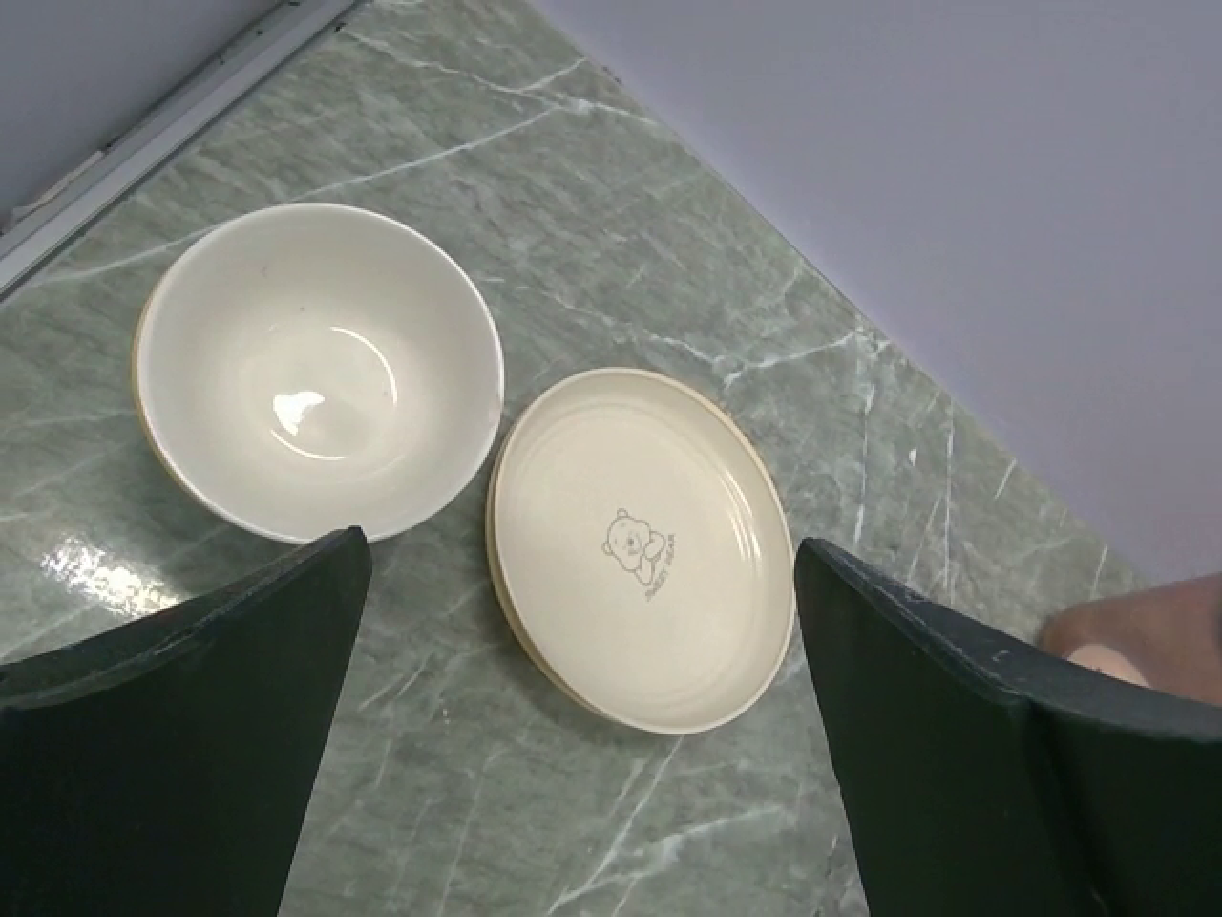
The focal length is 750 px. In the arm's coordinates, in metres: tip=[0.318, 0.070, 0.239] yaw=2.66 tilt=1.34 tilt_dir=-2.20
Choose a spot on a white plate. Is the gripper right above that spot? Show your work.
White plate: at (642, 564)
Where the gripper would land: (322, 676)
Error right in the image ≈ 0.157 m
Error up in the image ≈ 0.072 m
Image right, in the arm's axes = (cos(yaw), sin(yaw)) = (cos(2.66), sin(2.66)) = (-0.886, 0.463)
Image up, in the arm's axes = (-sin(yaw), cos(yaw)) = (-0.463, -0.886)
Move = error right × image right + error up × image up = 0.157 × (-0.886, 0.463) + 0.072 × (-0.463, -0.886) = (-0.172, 0.009) m
New position = tip + move = (0.318, 0.070) + (-0.172, 0.009) = (0.146, 0.079) m
Length of the move = √((-0.172)² + 0.009²) = 0.172 m
Lined up (within 0.02 m)? 0.172 ≥ 0.02, so no
